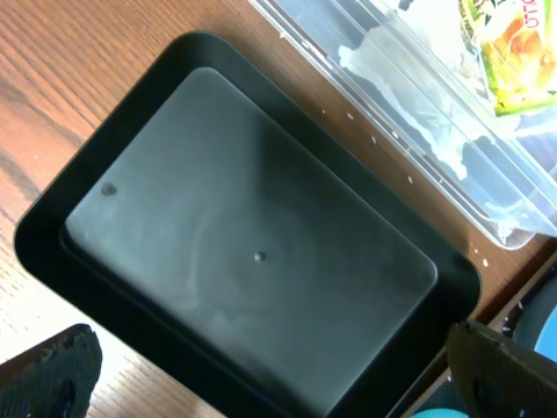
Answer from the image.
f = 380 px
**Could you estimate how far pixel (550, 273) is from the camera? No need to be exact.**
about 31cm

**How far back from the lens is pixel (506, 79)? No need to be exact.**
about 26cm

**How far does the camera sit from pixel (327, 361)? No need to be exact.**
about 30cm

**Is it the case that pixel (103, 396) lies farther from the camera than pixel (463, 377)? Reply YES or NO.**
YES

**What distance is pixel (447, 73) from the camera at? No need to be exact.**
about 19cm

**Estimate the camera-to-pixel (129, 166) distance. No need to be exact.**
about 27cm

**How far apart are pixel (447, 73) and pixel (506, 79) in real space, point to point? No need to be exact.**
about 11cm

